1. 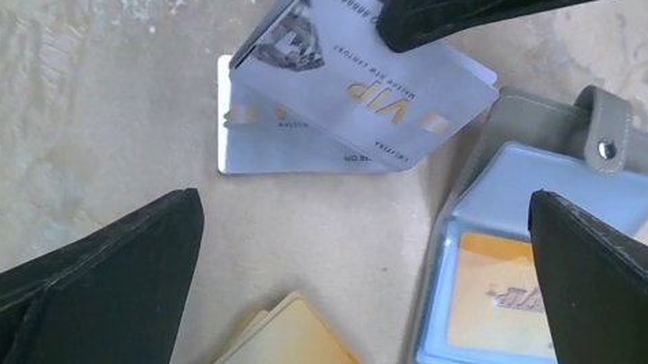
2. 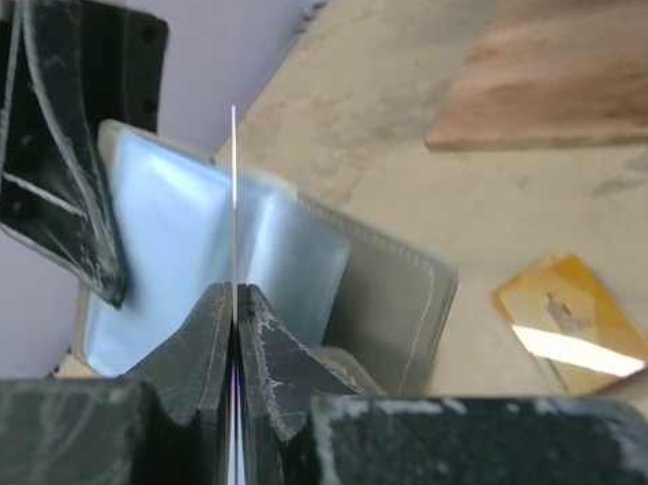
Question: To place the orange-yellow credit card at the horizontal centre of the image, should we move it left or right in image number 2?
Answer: left

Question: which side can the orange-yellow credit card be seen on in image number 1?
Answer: right

